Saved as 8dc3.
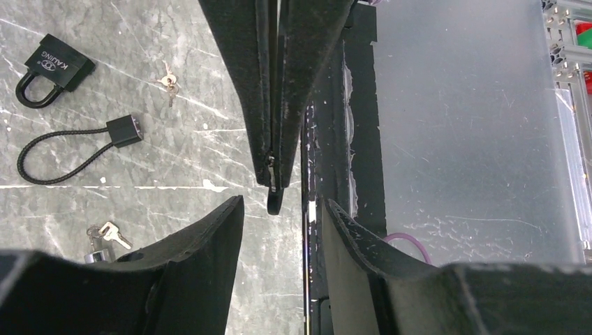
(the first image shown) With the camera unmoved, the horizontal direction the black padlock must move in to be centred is right.
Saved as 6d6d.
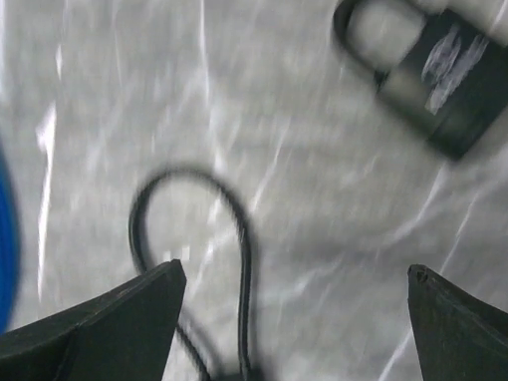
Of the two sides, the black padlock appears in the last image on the right.
